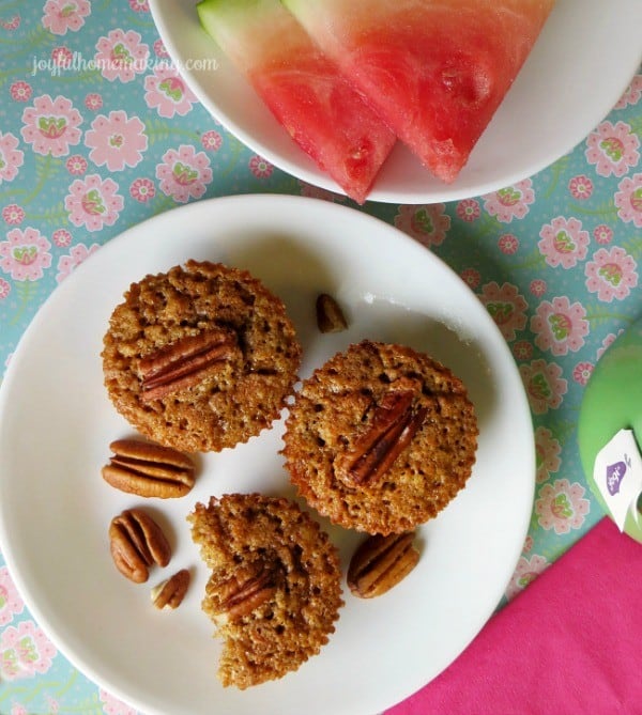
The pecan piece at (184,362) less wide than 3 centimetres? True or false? True
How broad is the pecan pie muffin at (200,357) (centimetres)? Something like 6.6 centimetres.
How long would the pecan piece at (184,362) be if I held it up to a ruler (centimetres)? Around 3.4 centimetres long.
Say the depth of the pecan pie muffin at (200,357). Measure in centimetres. It's roughly 35.4 centimetres from the lens.
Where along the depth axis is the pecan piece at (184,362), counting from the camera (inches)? 14.0 inches from the camera.
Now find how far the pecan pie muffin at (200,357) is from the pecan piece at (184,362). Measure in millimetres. About 6 millimetres, straight-line.
